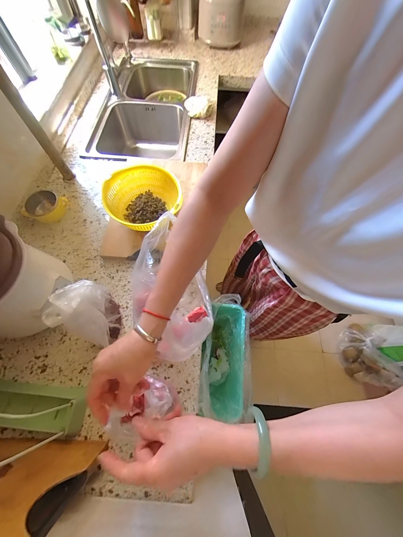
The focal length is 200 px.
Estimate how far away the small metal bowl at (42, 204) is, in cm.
60.6
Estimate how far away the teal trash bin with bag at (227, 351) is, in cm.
59.3
